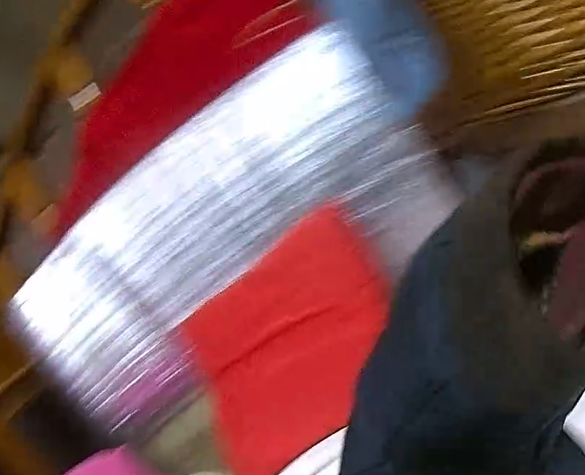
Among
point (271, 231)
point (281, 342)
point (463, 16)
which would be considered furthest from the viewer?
point (271, 231)

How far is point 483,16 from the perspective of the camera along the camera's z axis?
38.4cm

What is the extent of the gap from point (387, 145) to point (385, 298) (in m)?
0.28

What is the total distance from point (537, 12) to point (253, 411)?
686 millimetres

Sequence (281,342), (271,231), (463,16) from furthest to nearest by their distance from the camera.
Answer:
(271,231), (281,342), (463,16)

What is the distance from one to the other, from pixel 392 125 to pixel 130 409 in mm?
839

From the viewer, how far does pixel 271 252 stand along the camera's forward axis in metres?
0.84

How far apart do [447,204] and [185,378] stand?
2.161ft

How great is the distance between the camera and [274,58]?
79.1cm

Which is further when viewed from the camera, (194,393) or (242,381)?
(194,393)

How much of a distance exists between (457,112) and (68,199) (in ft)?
2.69

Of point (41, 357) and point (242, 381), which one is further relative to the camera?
point (41, 357)

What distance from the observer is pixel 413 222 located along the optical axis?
817mm

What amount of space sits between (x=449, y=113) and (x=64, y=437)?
1070mm

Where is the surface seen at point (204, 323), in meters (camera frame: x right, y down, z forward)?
(-0.176, 0.161, 0.861)

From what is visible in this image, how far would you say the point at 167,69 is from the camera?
85.8 cm

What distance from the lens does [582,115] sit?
0.33m

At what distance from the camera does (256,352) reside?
75.7 cm

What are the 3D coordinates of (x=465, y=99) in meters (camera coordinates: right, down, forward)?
(0.176, -0.162, 0.452)

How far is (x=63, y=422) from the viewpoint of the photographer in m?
0.96

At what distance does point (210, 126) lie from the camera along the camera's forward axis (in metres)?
0.84

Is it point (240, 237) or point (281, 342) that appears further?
point (240, 237)

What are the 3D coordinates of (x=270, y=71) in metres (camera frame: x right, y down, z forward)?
(-0.056, -0.313, 0.796)
